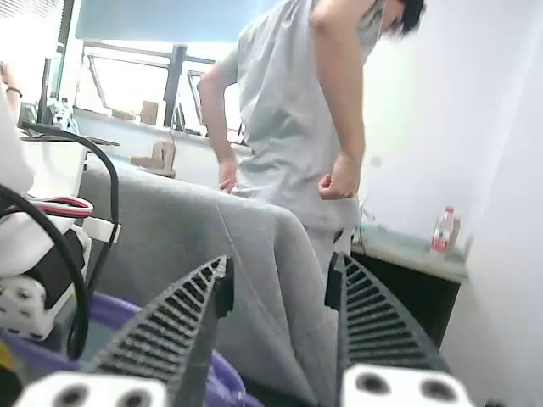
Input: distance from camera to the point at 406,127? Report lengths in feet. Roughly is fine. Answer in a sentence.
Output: The point at 406,127 appears at a camera distance of 6 feet.
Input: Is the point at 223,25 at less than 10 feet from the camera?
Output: Yes.
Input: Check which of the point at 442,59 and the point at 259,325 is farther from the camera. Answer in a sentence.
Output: For the point at 442,59 versus the point at 259,325, the deeper object is the point at 442,59.
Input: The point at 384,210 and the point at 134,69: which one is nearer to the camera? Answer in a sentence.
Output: From the camera's viewpoint, the closer of the point at 384,210 and the point at 134,69 is the point at 384,210.
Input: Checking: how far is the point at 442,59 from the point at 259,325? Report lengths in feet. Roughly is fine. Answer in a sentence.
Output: In the real scene, the point at 442,59 and the point at 259,325 are separated by 6 feet, point to point.
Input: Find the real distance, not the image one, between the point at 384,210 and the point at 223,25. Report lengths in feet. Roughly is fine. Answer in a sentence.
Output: The 3D distance between the point at 384,210 and the point at 223,25 comes to 5 feet.
